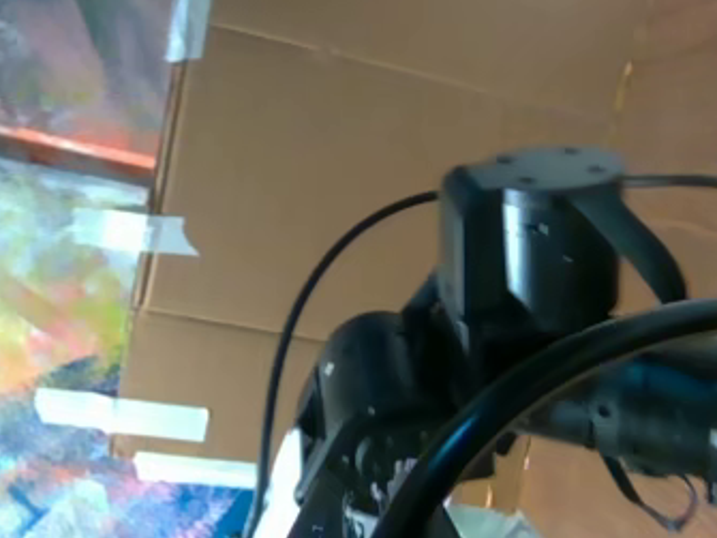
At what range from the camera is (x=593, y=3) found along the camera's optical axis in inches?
37.26

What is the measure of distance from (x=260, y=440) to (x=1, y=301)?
0.392 meters

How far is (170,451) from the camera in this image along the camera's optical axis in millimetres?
965

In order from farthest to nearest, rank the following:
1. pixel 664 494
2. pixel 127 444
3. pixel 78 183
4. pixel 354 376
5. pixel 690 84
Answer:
pixel 127 444 > pixel 78 183 > pixel 690 84 > pixel 664 494 > pixel 354 376

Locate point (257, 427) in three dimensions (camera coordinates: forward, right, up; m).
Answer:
(0.977, -0.142, -0.223)

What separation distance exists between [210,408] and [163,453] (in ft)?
0.302

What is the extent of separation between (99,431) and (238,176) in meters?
0.398

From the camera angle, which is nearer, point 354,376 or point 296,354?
point 354,376

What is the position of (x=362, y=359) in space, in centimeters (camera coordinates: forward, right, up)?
(30.4, 0.2, -3.9)

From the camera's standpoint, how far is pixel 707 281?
2.390 ft

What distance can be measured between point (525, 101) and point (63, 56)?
607mm

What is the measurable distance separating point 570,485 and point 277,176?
562 mm

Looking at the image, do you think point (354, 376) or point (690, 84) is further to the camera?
point (690, 84)

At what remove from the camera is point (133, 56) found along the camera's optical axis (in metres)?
0.875

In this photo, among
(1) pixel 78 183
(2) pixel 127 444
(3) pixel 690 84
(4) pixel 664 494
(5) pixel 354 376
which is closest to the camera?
(5) pixel 354 376

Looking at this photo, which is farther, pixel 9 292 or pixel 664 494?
pixel 9 292

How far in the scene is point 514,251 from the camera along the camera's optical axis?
0.268 metres

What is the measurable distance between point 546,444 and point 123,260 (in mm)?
641

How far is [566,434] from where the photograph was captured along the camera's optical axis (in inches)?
11.26

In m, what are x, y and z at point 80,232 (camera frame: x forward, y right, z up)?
(0.900, -0.363, 0.047)

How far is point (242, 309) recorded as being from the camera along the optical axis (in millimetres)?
945

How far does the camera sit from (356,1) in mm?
901

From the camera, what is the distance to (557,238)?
0.259m
